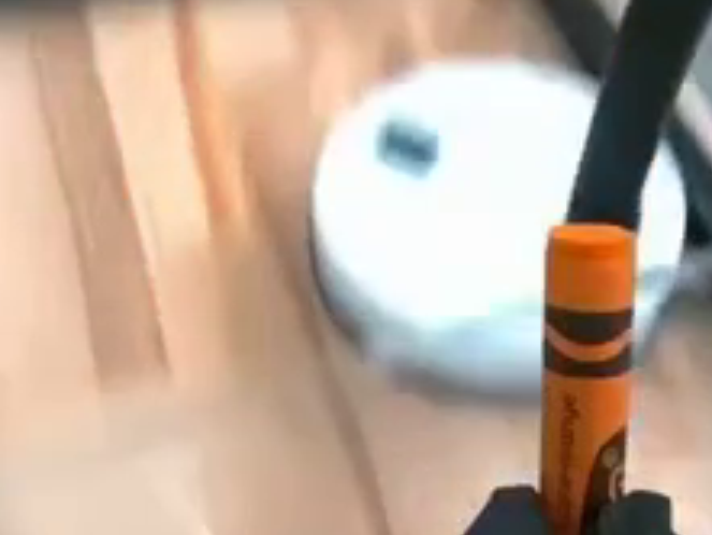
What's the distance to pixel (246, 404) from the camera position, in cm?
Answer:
33.2 cm
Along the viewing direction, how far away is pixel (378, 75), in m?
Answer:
0.438 m
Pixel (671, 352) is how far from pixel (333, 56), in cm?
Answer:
19.2 cm
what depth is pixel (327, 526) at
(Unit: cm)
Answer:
30.3 cm
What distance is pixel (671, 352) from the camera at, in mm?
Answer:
343 mm
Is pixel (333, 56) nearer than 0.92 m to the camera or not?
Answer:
yep
